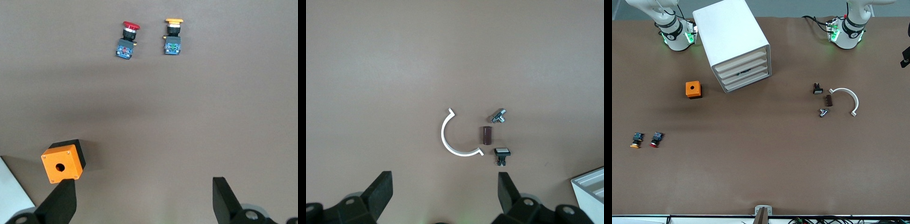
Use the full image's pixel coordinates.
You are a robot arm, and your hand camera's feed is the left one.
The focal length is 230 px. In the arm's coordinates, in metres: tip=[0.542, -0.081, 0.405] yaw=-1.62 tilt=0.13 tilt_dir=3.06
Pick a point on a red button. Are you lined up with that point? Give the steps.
Red button: pixel (127, 40)
Going straight down, the gripper lands at: (153, 80)
Gap right in the image ≈ -0.057 m
Gap up in the image ≈ 0.094 m
Image right, in the arm's axes = (cos(yaw), sin(yaw)) = (cos(-1.62), sin(-1.62)) = (-0.049, -0.999)
Image up, in the arm's axes = (-sin(yaw), cos(yaw)) = (0.999, -0.049)
Move = gap right * image right + gap up * image up = -0.057 * (-0.049, -0.999) + 0.094 * (0.999, -0.049) = (0.097, 0.052) m
New position = tip + move = (0.542, -0.081) + (0.097, 0.052) = (0.639, -0.029) m
Length of the move = sqrt(0.097^2 + 0.052^2) = 0.110 m
Lined up (within 0.02 m)? 0.110 >= 0.02, so no
